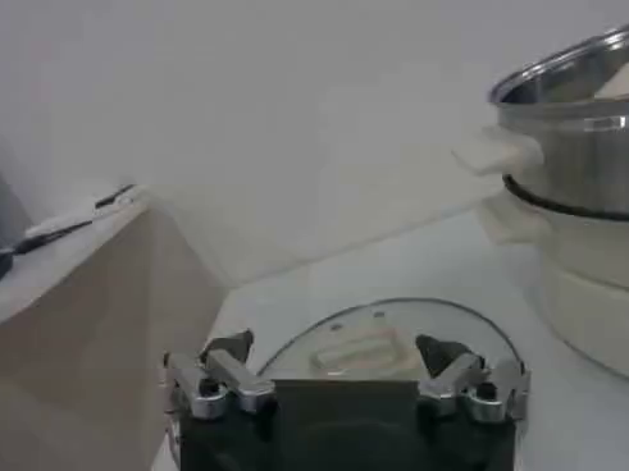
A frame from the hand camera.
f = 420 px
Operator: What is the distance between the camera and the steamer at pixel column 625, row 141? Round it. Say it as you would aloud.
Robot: twenty-three centimetres
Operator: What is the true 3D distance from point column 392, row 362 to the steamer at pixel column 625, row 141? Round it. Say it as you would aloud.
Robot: twenty-five centimetres
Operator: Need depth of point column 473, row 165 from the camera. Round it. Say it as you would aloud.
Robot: thirty centimetres
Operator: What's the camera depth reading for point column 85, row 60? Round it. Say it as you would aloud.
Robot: sixty-three centimetres
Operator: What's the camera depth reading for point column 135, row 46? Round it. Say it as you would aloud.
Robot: sixty-two centimetres
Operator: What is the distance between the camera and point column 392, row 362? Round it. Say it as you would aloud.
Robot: thirty-eight centimetres
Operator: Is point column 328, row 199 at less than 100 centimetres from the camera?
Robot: yes
